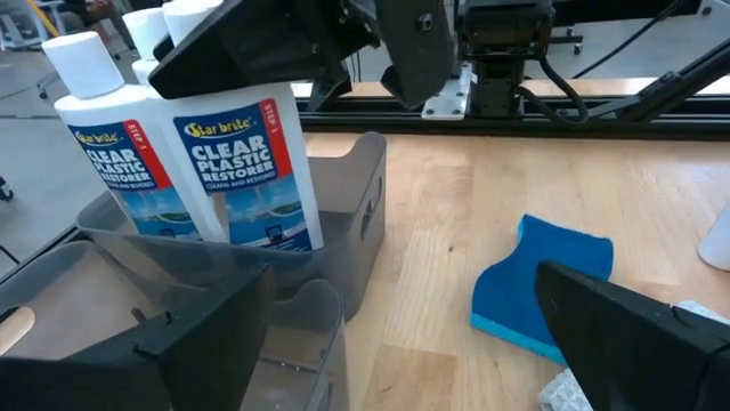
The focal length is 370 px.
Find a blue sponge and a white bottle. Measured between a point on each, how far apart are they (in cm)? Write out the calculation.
Blue sponge: pixel (505, 309), depth ≈ 23.0 cm
White bottle: pixel (232, 129), depth ≈ 18.4 cm
Offset in the image plane ≈ 18.5 cm
Depth offset = 23.0 − 18.4 = 4.6 cm
Distance = √(offset in the image plane² + depth offset²) = √(18.5² + 4.6²) = 19.1 cm
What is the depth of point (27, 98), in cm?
358.3
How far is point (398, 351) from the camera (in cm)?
23.4
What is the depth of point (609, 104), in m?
0.390
